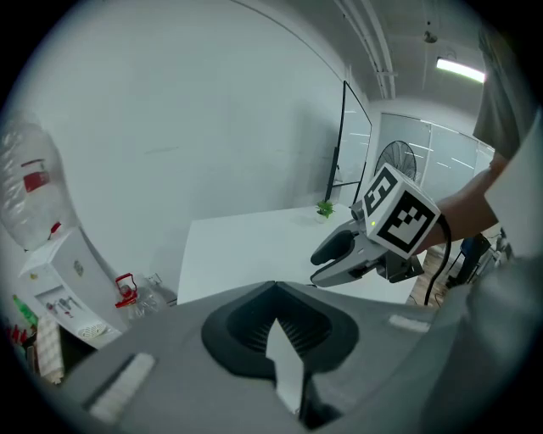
1. The spot at pixel (x=187, y=149) is how far from the spot at pixel (x=287, y=183)? (Unit: cm) Format: JSON
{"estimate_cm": 79.0}
2. The spot at pixel (x=180, y=259) is how far from the spot at pixel (x=215, y=292)? (Unit: cm) Format: JSON
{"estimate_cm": 63.7}
3. The spot at pixel (x=165, y=176) is how far from the spot at pixel (x=225, y=252)? (Unit: cm) Format: JSON
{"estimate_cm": 49.3}
4. Is the spot at pixel (x=209, y=113) at less than 80 centimetres from the camera? Format: JSON
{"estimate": true}
5. Give me the depth of the spot at pixel (x=165, y=176). (Unit: cm) Format: JSON
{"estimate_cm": 48.7}
6. Farther one, the spot at pixel (x=215, y=292) or the spot at pixel (x=287, y=183)? Format: JSON
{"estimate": "spot at pixel (x=287, y=183)"}
